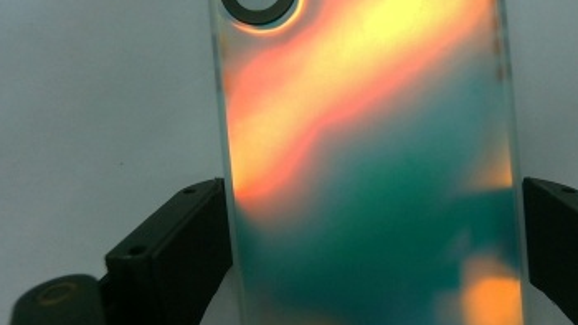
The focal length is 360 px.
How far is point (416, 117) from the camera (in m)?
0.09
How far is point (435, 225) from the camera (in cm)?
8.6
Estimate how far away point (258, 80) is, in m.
0.09
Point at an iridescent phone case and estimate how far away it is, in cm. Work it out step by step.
Location: (365, 178)
Endpoints: (227, 177), (516, 165)
Span in the image = √((516 - 227)² + (177 - 165)²) = 289 px
Physical span ≈ 7.1 cm
Depth = focal length × physical span / span in the image = 360 × 7.1 / 289 = 8.8 cm
